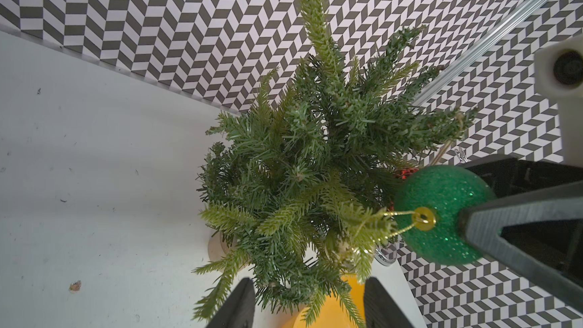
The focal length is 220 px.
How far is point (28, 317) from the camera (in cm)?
22.8
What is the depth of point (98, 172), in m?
0.331
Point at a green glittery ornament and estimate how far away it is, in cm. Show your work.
Location: (443, 188)
Edge pixels: (430, 261), (452, 166)
Span in the image = √((452 − 430)² + (261 − 166)²) = 98 px
Real span ≈ 5.4 cm
Depth = focal length × real span / span in the image = 220 × 5.4 / 98 = 12.1 cm
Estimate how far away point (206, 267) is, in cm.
21.4
